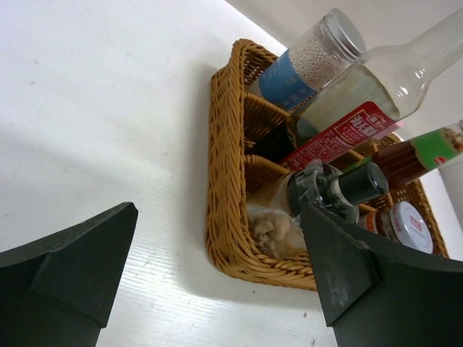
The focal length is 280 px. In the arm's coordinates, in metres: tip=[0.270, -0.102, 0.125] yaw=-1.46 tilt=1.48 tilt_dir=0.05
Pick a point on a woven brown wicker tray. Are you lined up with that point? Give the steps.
Woven brown wicker tray: pixel (241, 117)
Where the gripper would land if it went straight down: (139, 261)
Error right in the picture ≈ 0.059 m
Error up in the picture ≈ 0.140 m
Picture right, in the arm's axes = (cos(yaw), sin(yaw)) = (cos(-1.46), sin(-1.46)) = (0.111, -0.994)
Picture up, in the arm's axes = (-sin(yaw), cos(yaw)) = (0.994, 0.111)
Move = error right × picture right + error up × picture up = 0.059 × (0.111, -0.994) + 0.140 × (0.994, 0.111) = (0.146, -0.043) m
New position = tip + move = (0.270, -0.102) + (0.146, -0.043) = (0.416, -0.145) m
Distance to move = √(0.146² + (-0.043)²) = 0.152 m
Lined up (within 0.02 m)? 0.152 ≥ 0.02, so no
